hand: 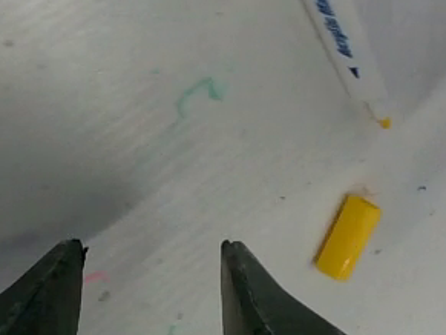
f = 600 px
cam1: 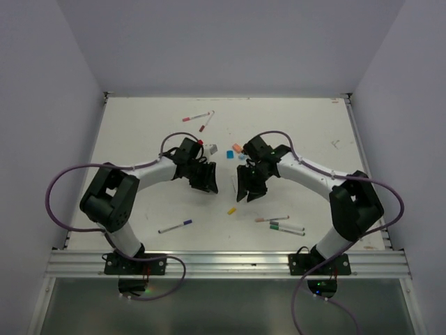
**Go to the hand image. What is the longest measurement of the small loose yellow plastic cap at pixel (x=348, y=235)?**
3.2 cm

